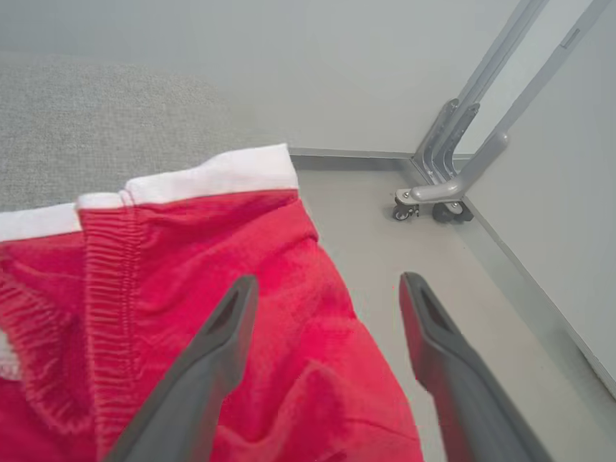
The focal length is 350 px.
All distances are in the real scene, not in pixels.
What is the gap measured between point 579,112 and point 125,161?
654 millimetres

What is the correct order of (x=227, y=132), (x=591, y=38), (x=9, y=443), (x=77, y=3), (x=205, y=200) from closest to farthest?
(x=9, y=443)
(x=205, y=200)
(x=227, y=132)
(x=77, y=3)
(x=591, y=38)

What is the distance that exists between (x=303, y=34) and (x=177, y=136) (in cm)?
40.5

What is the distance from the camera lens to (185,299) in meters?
0.140

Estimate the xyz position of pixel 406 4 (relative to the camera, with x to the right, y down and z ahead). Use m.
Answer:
(0.159, -0.367, 0.558)

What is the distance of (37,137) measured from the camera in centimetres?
19.9

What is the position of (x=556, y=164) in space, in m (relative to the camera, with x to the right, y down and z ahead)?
(0.422, -0.113, 0.581)

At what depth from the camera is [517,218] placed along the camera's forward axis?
2.132ft

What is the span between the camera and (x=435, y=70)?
679mm

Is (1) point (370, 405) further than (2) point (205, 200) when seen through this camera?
No

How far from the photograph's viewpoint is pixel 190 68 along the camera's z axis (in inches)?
21.53

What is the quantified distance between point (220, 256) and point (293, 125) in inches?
23.21

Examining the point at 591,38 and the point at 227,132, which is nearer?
the point at 227,132

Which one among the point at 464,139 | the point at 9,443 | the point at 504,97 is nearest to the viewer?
the point at 9,443

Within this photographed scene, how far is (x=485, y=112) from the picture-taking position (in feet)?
2.515

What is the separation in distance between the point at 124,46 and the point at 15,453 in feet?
1.743

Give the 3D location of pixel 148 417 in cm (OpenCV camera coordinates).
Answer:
(-2.8, 3.3, 6.4)

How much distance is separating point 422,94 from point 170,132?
61.9 cm

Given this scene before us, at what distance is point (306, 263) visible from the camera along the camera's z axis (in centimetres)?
17.3

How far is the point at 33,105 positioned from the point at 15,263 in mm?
140

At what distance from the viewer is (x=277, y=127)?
27.21 inches

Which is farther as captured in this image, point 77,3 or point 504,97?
point 504,97

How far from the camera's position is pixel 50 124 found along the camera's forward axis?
209 mm
